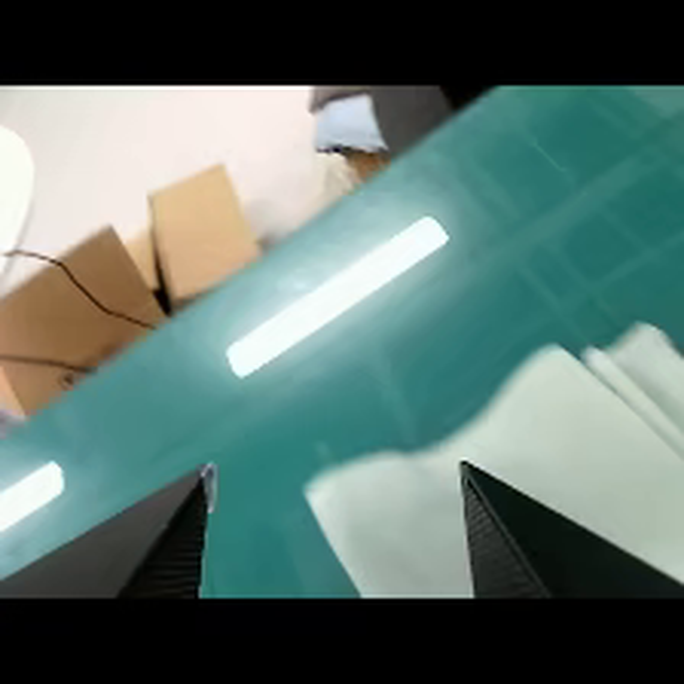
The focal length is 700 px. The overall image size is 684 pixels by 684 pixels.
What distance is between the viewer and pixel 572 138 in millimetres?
456

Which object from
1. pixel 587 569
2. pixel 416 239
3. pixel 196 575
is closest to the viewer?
pixel 587 569

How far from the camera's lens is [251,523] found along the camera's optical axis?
44.4 centimetres

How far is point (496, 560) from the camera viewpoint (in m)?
0.14

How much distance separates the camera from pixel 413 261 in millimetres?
478

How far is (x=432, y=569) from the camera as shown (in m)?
0.37

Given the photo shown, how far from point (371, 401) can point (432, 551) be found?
10.6cm

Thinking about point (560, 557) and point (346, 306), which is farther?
point (346, 306)

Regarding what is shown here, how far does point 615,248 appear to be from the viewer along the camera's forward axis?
0.40 meters

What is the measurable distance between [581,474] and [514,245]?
16.0cm

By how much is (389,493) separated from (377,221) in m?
0.21

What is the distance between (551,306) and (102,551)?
347mm

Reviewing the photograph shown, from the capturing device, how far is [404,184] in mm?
518

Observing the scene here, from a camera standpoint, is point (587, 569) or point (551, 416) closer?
point (587, 569)

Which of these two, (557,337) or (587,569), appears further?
(557,337)

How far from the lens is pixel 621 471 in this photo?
34.2 centimetres

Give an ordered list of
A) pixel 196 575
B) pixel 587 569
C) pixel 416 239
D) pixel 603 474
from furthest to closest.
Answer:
pixel 416 239 > pixel 603 474 > pixel 196 575 > pixel 587 569

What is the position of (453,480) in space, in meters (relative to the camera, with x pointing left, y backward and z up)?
(-0.086, -0.387, -0.056)

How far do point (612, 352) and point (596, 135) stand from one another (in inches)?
6.33

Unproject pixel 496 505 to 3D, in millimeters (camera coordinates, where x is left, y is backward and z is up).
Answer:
(-39, -138, -25)

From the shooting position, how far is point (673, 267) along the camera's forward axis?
380 mm

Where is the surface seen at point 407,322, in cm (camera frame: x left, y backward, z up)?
(-7.2, -45.6, 3.8)
